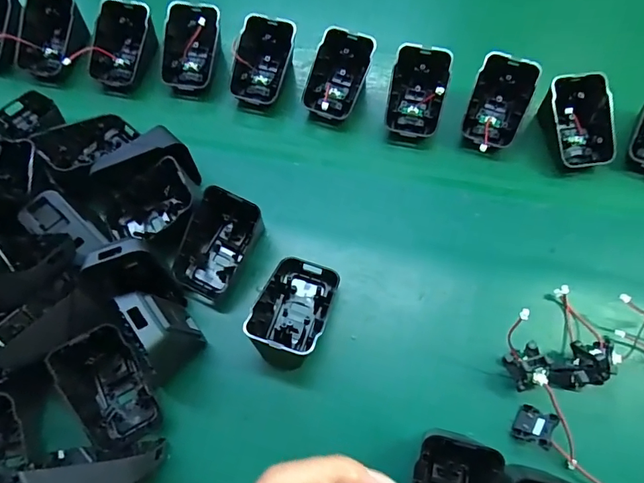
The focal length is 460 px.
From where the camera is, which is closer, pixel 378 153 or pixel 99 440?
pixel 99 440

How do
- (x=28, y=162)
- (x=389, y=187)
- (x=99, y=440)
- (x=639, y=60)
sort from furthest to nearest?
(x=639, y=60) > (x=389, y=187) > (x=28, y=162) > (x=99, y=440)

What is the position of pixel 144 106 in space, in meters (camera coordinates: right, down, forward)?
(-0.149, -0.113, 0.390)

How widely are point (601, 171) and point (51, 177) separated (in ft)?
1.383

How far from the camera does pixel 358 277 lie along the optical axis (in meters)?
0.323

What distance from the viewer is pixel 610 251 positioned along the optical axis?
0.335 m

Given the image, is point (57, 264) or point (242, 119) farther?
point (242, 119)

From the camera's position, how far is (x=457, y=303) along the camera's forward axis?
31.4cm

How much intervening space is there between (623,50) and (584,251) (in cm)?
70.0

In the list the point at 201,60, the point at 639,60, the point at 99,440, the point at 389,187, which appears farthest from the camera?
the point at 639,60

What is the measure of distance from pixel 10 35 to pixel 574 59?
900mm

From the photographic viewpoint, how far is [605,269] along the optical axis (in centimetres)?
32.7

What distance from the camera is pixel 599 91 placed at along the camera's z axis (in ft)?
1.167

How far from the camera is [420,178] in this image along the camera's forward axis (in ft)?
1.195

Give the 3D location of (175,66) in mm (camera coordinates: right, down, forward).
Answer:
(-122, -146, 388)

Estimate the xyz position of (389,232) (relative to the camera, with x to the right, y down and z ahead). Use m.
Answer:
(0.050, -0.006, 0.338)

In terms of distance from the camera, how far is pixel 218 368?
301 mm

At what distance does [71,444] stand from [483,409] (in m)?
0.255

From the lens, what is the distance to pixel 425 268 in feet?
1.065

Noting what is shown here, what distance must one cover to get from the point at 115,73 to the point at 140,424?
0.958 ft

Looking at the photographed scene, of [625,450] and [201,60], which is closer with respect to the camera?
[625,450]

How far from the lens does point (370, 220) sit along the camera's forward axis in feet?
1.133

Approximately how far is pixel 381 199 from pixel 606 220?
0.169 m
